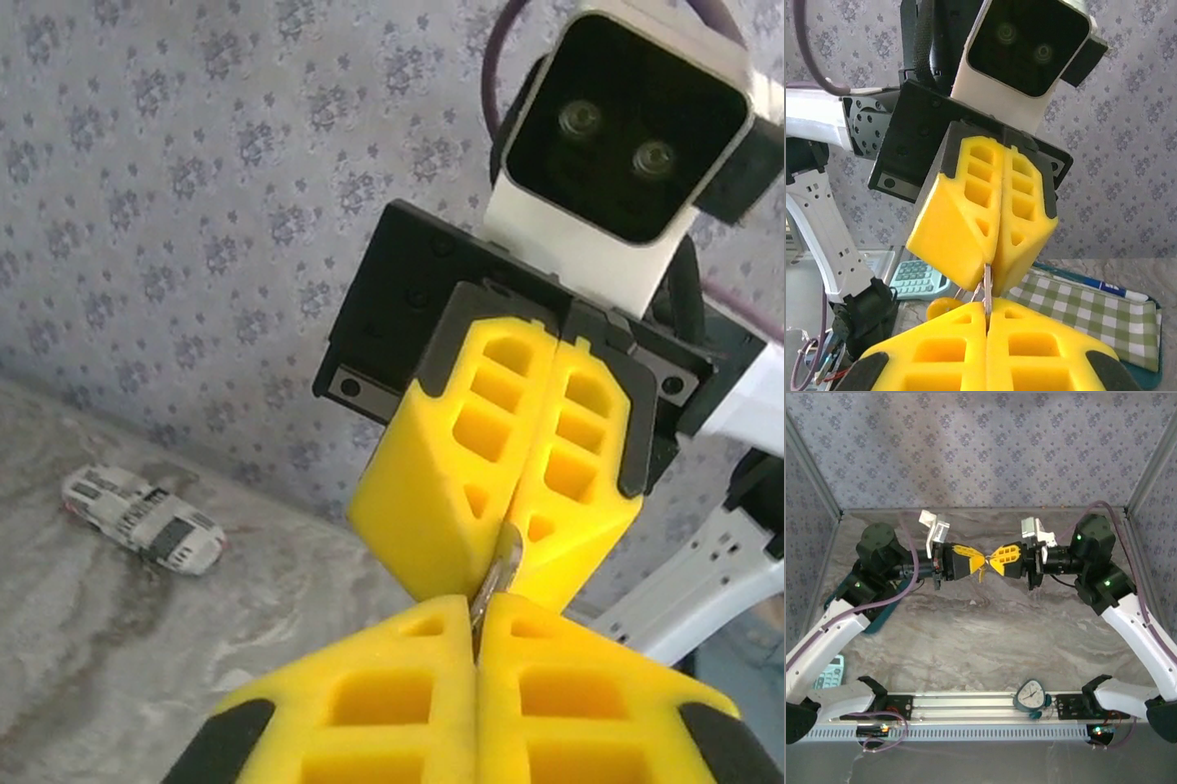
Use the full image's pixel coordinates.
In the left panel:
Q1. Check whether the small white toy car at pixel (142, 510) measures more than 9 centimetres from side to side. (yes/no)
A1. no

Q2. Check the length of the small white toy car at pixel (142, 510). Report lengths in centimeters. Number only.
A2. 16.4

